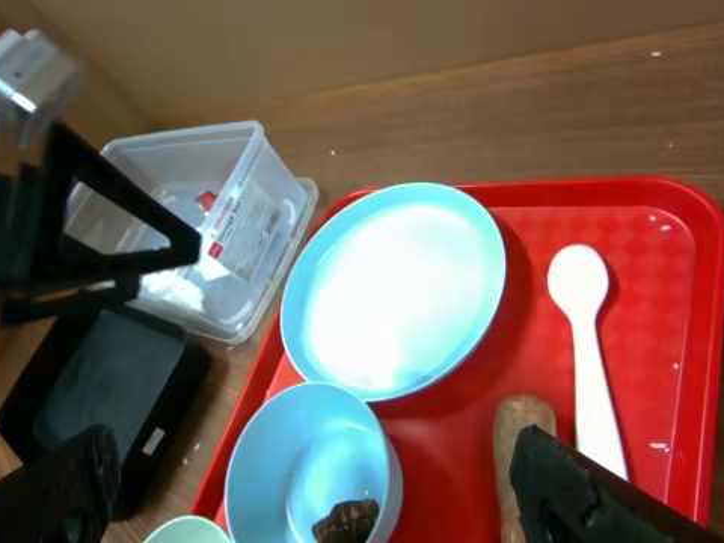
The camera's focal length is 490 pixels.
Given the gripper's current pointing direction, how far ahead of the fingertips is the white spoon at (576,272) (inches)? 8.2 inches
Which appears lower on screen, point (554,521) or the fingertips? point (554,521)
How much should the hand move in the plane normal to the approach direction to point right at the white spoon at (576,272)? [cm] right 16.3 centimeters, down 5.7 centimeters
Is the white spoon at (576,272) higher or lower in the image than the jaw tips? higher
